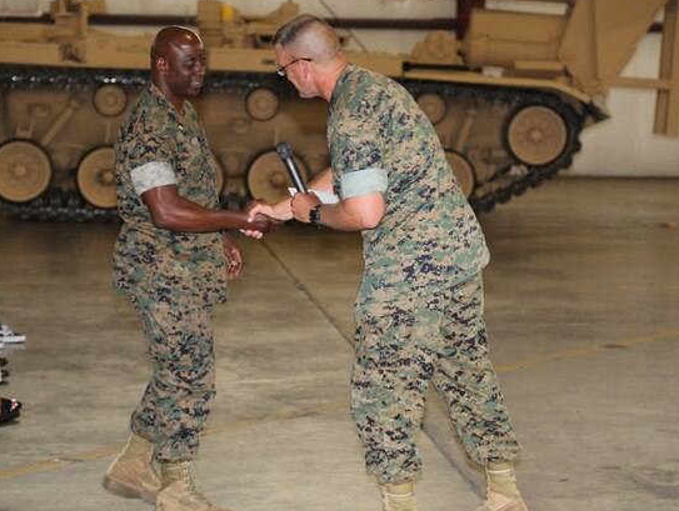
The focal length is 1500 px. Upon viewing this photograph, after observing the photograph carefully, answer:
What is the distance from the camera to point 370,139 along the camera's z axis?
4.97m

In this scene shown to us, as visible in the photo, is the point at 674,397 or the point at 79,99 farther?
the point at 79,99

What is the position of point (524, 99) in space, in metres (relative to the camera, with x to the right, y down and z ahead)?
(2.05, -1.73, 16.67)

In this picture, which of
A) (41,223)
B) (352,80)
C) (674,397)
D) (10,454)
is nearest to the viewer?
(352,80)

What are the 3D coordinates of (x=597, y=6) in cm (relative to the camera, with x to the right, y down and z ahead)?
(293, -283, 1710)

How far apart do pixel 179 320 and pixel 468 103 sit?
38.1 feet

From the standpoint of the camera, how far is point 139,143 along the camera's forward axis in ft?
17.8

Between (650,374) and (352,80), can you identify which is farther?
(650,374)

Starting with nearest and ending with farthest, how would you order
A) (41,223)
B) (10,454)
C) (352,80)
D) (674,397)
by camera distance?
(352,80) → (10,454) → (674,397) → (41,223)

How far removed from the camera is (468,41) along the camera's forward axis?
17.3 m

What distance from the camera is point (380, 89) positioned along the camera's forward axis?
5050 millimetres

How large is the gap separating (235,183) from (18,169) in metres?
2.54

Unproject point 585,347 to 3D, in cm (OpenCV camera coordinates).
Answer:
(150, 56, 920)

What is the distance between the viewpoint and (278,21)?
17160 millimetres

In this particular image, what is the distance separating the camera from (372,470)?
5248 millimetres

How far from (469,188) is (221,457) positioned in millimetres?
10345

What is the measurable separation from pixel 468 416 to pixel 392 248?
75 cm

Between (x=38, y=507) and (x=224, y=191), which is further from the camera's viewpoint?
(x=224, y=191)

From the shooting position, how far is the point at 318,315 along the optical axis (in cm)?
1033

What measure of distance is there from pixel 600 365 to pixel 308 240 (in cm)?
662

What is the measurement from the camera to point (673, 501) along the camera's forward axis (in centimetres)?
593

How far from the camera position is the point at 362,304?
5123mm

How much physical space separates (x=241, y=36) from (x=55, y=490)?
11.2 meters
